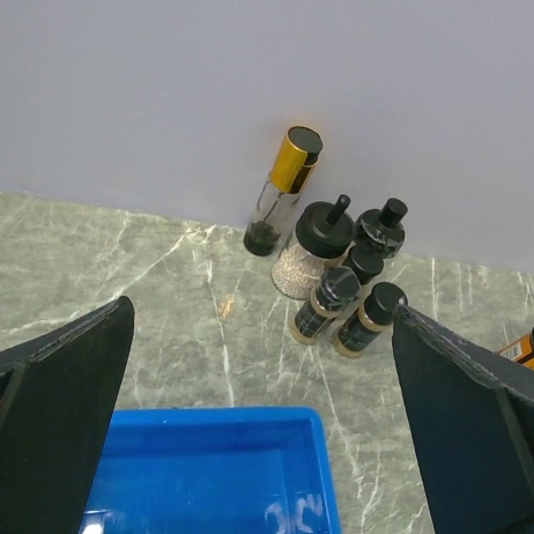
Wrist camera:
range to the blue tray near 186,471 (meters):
0.395
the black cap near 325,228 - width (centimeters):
6.3
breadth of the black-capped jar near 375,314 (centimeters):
3.4
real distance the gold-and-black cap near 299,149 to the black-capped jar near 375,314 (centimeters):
18.1
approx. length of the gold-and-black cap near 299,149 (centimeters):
7.1
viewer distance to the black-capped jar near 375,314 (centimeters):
45.7
